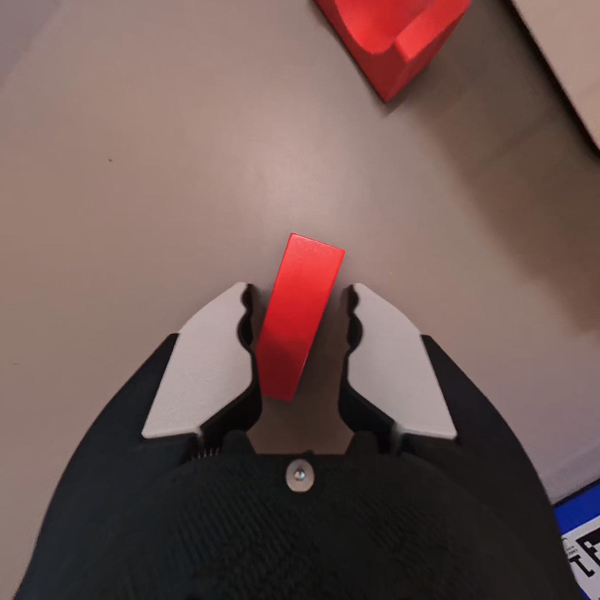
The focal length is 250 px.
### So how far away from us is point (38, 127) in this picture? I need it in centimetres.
12.8 cm, roughly.

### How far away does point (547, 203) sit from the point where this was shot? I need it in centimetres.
Approximately 13.7 cm.

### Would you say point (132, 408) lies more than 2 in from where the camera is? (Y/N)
Y

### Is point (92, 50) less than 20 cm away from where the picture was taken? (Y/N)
Y

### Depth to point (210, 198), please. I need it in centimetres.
I'd say 13.6 cm.

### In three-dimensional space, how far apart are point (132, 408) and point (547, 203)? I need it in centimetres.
About 20.9 cm.

